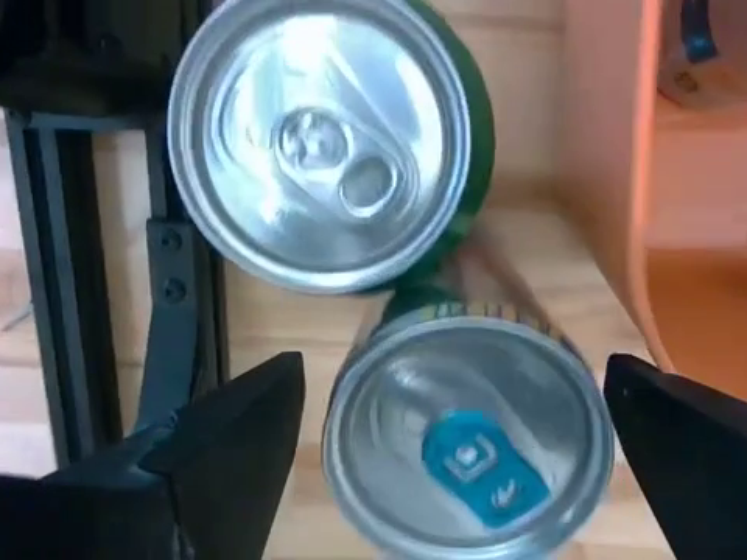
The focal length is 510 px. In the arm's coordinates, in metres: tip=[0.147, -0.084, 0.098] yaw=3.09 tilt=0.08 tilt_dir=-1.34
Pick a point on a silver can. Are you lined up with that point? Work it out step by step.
Silver can: at (467, 445)
Spot straight below the gripper: (458, 372)
Offset right in the picture ≈ 0.000 m
Offset up in the picture ≈ -0.005 m
Picture right, in the arm's axes = (cos(yaw), sin(yaw)) = (cos(3.09), sin(3.09)) = (-0.999, 0.052)
Picture up, in the arm's axes = (-sin(yaw), cos(yaw)) = (-0.052, -0.999)
Move = offset right * picture right + offset up * picture up = 0.000 * (-0.999, 0.052) + (-0.005) * (-0.052, -0.999) = (0.000, 0.005) m
New position = tip + move = (0.147, -0.084) + (0.000, 0.005) = (0.147, -0.079) m
Length of the move = sqrt(0.000^2 + 0.005^2) = 0.005 m
Lined up (within 0.02 m)? 0.005 < 0.02, so yes
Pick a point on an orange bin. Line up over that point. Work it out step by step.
Orange bin: at (735, 203)
Spot straight below the gripper: (458, 372)
Offset right in the picture ≈ 0.116 m
Offset up in the picture ≈ 0.025 m
Picture right, in the arm's axes = (cos(yaw), sin(yaw)) = (cos(3.09), sin(3.09)) = (-0.999, 0.052)
Picture up, in the arm's axes = (-sin(yaw), cos(yaw)) = (-0.052, -0.999)
Move = offset right * picture right + offset up * picture up = 0.116 * (-0.999, 0.052) + 0.025 * (-0.052, -0.999) = (-0.117, -0.019) m
New position = tip + move = (0.147, -0.084) + (-0.117, -0.019) = (0.030, -0.103) m
Length of the move = sqrt((-0.117)^2 + (-0.019)^2) = 0.119 m
Lined up before the move (within 0.02 m)? 0.119 >= 0.02, so no
